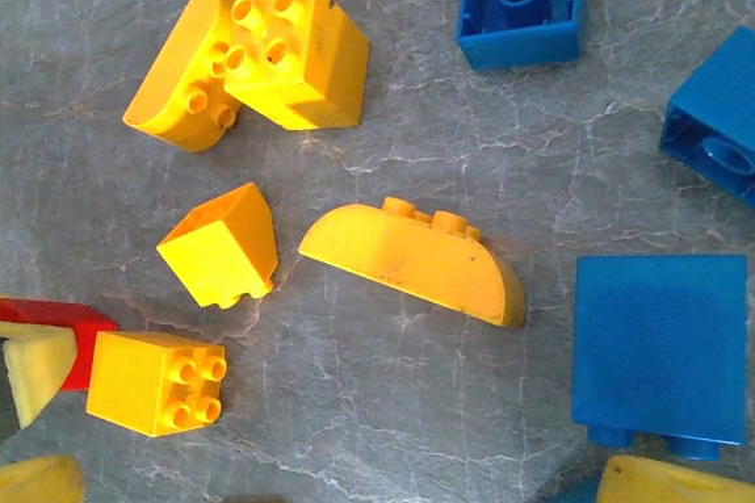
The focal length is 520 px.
<question>From the camera's view, would pushing the blue plastic bricks on its left side make it slide toward the yellow-orange curved-top brick located at (416,256)?
(A) no
(B) yes</question>
<answer>(A) no</answer>
<question>From which side of the photo should a sideways-moving cover start so that the blue plastic bricks stays visible longer than the yellow-orange curved-top brick located at (416,256), right or left?
(A) right
(B) left</question>
<answer>(B) left</answer>
